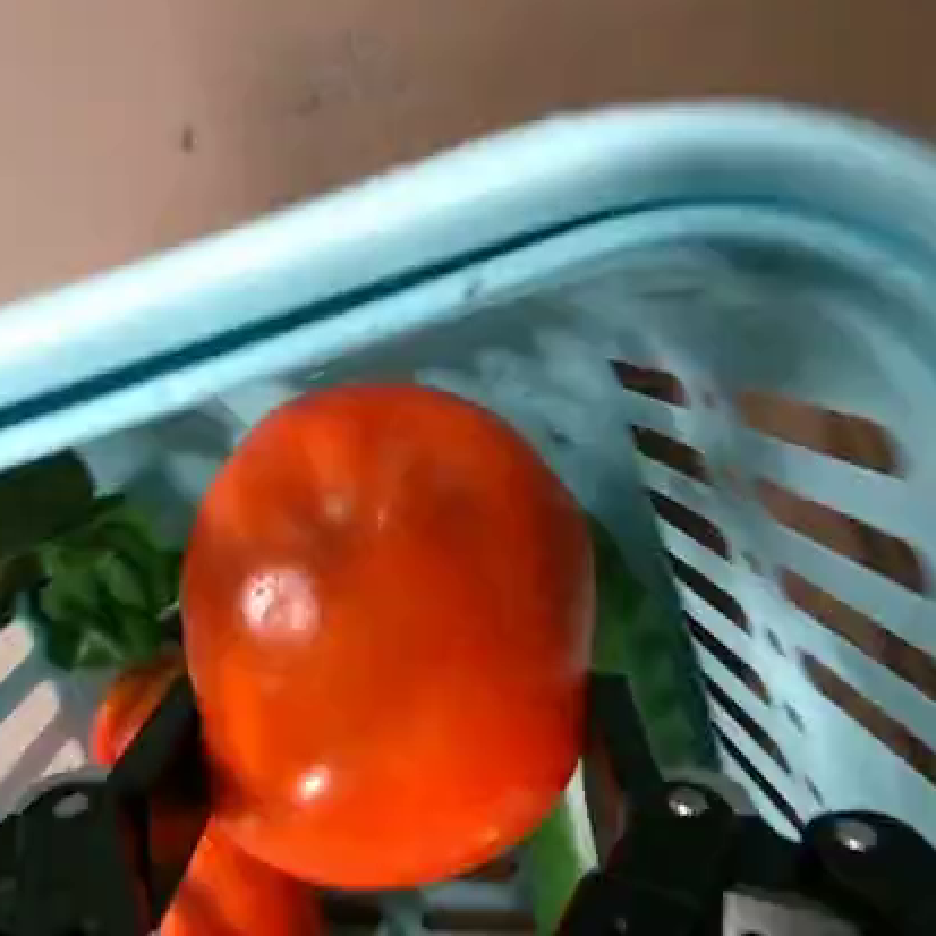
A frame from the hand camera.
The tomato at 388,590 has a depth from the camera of 12.8 cm.
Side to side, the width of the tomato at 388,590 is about 6.4 cm.
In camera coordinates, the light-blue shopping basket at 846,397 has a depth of 11.1 cm.
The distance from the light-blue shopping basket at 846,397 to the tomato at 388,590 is 6.8 cm.
